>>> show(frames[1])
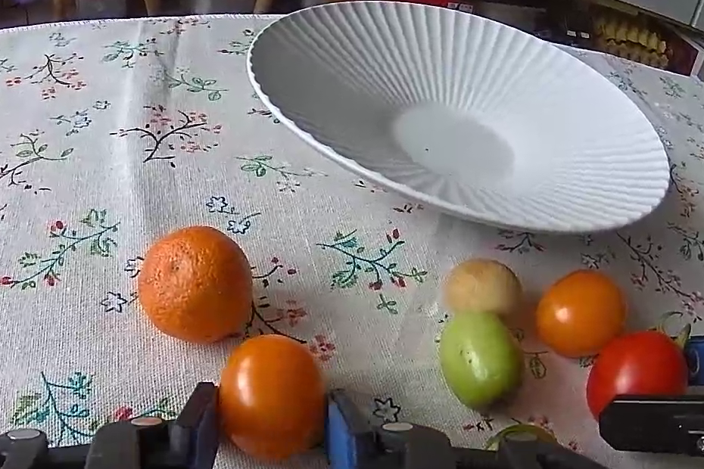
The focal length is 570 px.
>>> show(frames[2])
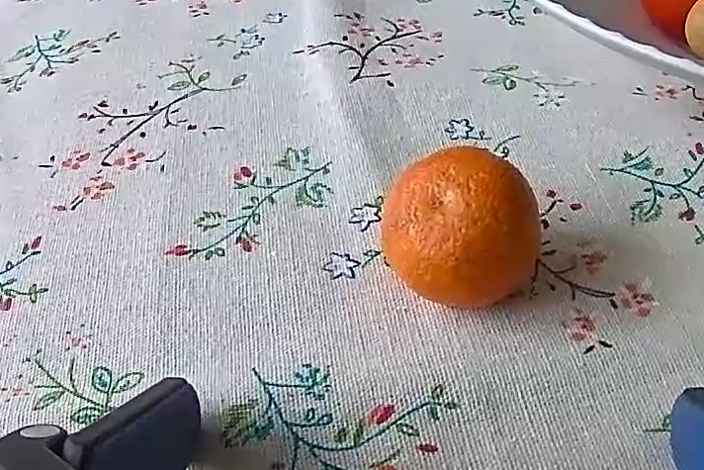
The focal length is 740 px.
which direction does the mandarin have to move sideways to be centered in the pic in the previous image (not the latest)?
right
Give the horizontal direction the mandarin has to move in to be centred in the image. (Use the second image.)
left
